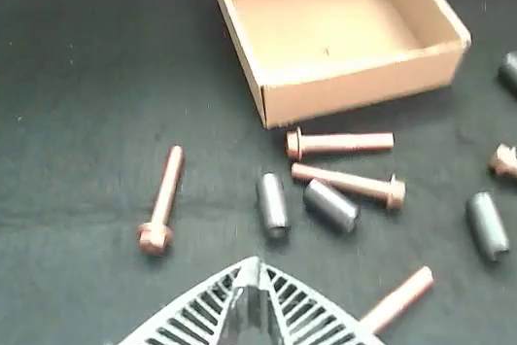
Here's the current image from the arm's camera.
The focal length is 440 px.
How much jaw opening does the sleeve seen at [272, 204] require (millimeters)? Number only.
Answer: 15
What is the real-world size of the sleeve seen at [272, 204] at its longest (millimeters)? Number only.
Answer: 40
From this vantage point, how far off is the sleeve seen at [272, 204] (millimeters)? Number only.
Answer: 262
